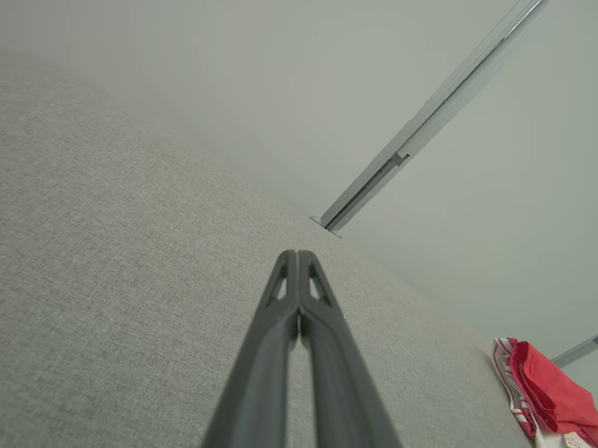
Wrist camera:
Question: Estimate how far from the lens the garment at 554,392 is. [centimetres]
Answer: 41.7 cm

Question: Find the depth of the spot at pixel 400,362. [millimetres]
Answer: 308 mm

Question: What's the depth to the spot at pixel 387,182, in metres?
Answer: 0.754 m

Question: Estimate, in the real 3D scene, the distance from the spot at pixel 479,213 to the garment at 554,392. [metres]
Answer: 0.472 m

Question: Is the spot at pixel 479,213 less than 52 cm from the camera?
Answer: no

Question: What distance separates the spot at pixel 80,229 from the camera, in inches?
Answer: 7.8 in

